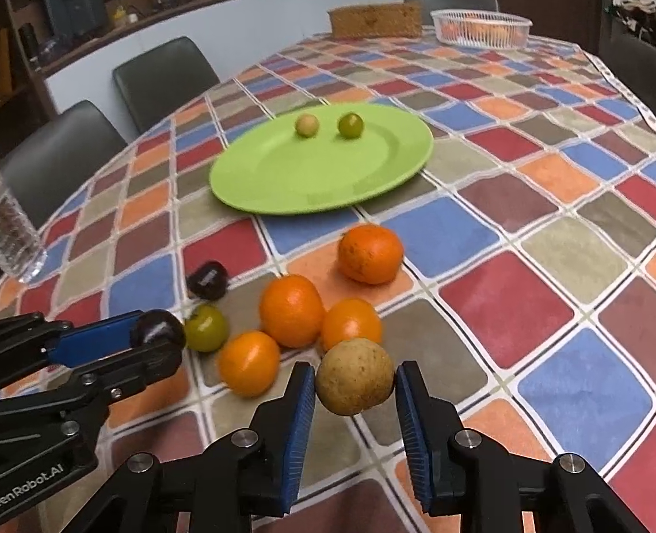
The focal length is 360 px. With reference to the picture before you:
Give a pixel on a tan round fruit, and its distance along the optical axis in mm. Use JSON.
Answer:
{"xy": [354, 383], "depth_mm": 113}

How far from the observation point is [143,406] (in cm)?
18.8

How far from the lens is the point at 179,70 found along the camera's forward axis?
1023 millimetres

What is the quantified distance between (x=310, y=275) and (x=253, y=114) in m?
0.366

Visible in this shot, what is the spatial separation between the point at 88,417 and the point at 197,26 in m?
1.507

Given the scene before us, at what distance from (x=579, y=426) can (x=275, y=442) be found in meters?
0.154

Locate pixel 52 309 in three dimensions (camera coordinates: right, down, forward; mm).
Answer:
(-277, 40, 273)

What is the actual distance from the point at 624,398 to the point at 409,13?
985 mm

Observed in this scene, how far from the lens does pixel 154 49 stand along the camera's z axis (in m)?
0.946

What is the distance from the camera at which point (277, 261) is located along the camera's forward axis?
255mm

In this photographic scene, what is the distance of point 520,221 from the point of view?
23.9 cm

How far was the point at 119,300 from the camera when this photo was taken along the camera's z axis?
0.854ft

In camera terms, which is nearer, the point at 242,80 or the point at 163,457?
the point at 163,457

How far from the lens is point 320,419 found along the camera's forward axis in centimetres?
16.8

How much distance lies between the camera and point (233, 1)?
1232 mm

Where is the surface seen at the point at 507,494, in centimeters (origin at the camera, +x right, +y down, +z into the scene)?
(3.4, 4.4, 5.2)

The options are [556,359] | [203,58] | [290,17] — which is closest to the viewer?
[556,359]

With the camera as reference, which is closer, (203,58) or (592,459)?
(592,459)
